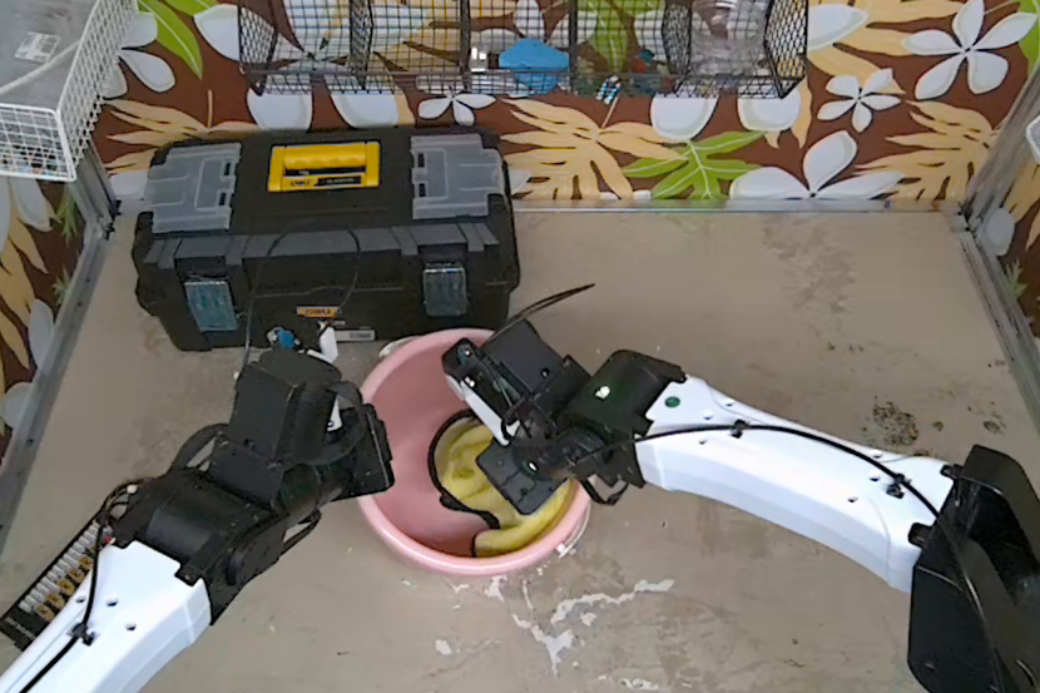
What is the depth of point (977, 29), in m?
1.066
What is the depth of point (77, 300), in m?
1.199
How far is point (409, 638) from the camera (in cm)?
87.8
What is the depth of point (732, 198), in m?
1.270
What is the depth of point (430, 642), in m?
0.870
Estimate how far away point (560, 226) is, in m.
1.220
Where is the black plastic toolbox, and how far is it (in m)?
(302, 232), 0.966 m
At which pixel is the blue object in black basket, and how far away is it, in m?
(538, 63), 0.963 m
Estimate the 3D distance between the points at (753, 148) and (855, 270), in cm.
20.3
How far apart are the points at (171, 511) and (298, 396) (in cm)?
10.3
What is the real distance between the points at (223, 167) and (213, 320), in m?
0.171
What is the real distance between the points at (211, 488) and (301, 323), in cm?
48.0
